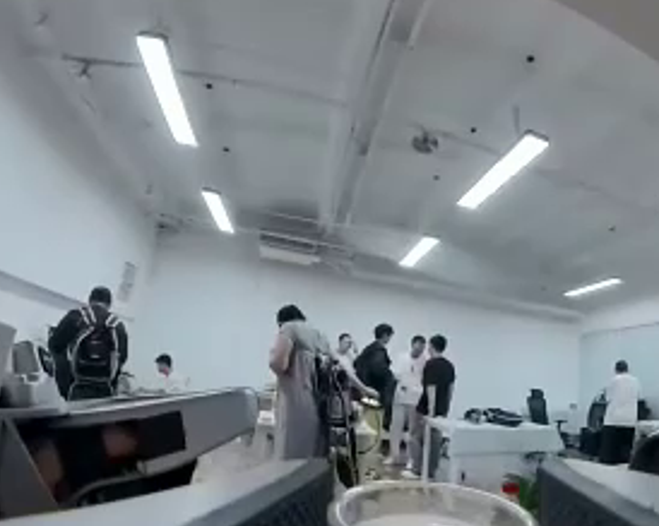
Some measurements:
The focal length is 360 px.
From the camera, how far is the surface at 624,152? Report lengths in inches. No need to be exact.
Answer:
approximately 120 inches
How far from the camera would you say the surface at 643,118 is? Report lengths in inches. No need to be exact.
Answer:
approximately 100 inches
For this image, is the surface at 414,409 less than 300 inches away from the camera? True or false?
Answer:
true
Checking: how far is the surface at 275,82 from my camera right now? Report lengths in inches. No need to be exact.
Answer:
approximately 126 inches
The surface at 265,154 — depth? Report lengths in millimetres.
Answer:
approximately 4404 millimetres
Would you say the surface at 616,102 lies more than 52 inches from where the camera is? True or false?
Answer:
true
